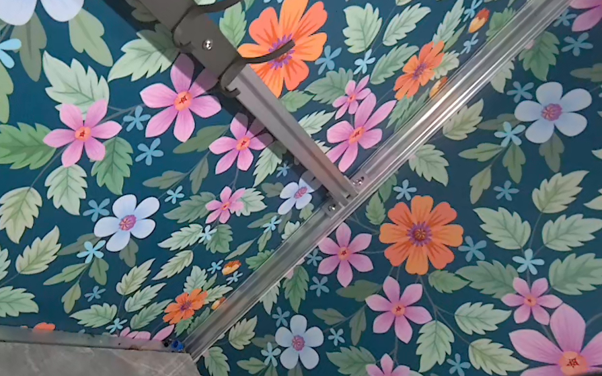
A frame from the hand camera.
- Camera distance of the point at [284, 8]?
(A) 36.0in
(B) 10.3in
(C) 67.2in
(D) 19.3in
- D
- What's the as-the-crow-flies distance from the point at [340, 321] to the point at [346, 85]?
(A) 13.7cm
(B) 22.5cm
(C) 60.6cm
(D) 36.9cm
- D
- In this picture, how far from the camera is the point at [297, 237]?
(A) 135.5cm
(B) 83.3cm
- B
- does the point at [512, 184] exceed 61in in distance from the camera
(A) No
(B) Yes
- A
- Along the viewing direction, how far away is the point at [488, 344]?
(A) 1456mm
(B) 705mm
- B
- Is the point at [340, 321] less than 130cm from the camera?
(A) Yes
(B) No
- A
